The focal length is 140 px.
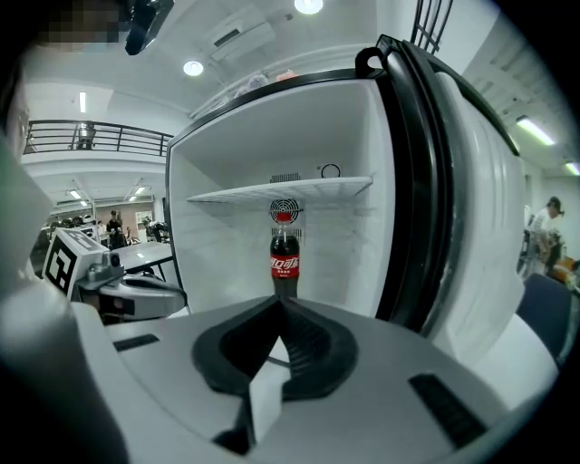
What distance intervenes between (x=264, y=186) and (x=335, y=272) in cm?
28.1

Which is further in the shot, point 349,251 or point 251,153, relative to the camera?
point 349,251

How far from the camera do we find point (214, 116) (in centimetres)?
17.2

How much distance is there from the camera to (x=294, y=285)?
280 mm

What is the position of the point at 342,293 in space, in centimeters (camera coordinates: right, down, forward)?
(15.7, 16.8, 33.8)

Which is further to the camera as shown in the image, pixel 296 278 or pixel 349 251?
pixel 349 251

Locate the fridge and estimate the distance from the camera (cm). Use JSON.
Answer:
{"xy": [227, 155], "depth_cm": 27.2}

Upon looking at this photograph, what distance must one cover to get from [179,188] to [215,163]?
105mm

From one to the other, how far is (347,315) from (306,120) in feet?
0.793

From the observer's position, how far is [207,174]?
31.7 centimetres

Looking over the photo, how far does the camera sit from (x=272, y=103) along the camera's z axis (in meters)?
0.147

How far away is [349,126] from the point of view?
0.167 m

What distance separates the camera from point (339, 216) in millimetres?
321

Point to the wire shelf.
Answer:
[281,188]

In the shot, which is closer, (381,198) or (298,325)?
(298,325)

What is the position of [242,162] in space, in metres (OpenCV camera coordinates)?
(-0.105, -0.172, 0.313)

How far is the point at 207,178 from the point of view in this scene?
0.318 m

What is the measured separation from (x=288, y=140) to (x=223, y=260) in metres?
0.362

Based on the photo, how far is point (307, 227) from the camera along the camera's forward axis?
35.8 centimetres

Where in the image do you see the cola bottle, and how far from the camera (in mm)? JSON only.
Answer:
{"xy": [285, 259], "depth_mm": 261}
